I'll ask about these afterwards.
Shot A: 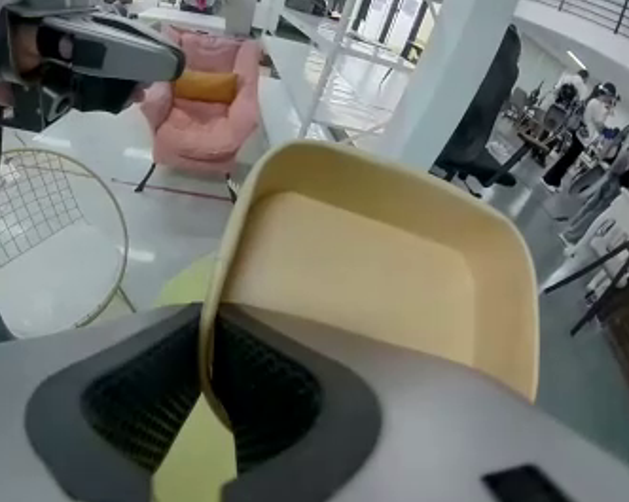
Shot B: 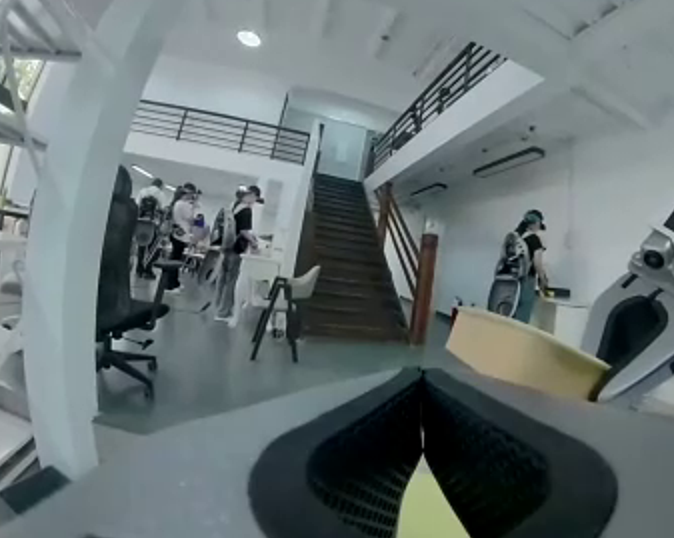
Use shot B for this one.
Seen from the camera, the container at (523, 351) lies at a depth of 0.2 m.
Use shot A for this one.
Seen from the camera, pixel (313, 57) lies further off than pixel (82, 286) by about 1.8 m.
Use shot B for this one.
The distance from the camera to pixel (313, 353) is 2.8 m.
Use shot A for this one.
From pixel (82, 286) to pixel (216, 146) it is 1.0 m.
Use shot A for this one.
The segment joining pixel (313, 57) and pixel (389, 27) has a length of 4.2 m.
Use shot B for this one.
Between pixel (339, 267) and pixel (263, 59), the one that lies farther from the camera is pixel (263, 59).
